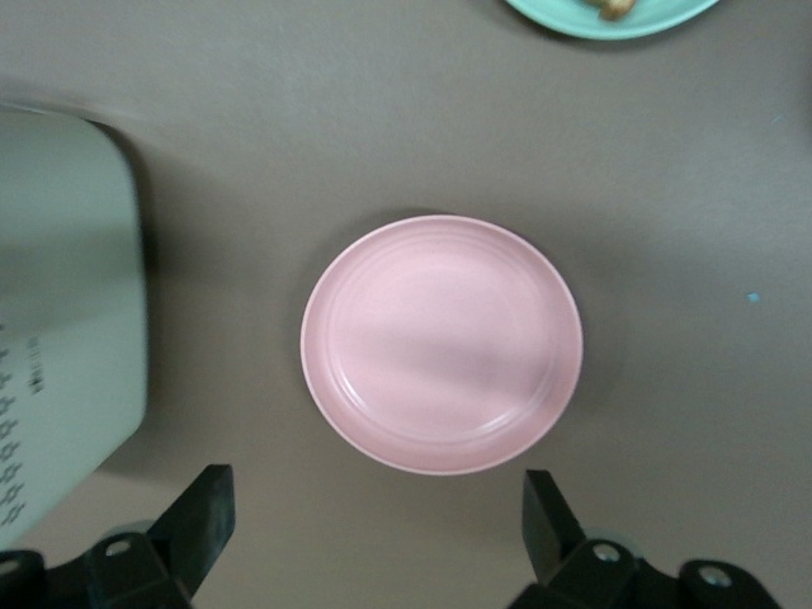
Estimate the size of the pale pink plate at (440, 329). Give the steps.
Actual span ≈ 20.2 cm
Edges: (301, 345), (581, 345)
Apparent span = 581 − 301 = 280 px
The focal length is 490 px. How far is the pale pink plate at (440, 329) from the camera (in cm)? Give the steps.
Depth = focal length × actual span ÷ apparent span = 490 × 20.2 ÷ 280 = 35.4 cm
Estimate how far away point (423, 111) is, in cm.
32.1
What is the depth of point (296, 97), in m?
0.321
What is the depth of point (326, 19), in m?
0.306
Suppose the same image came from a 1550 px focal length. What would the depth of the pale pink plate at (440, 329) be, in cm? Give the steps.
Depth = focal length × actual span ÷ apparent span = 1550 × 20.2 ÷ 280 = 111.8 cm
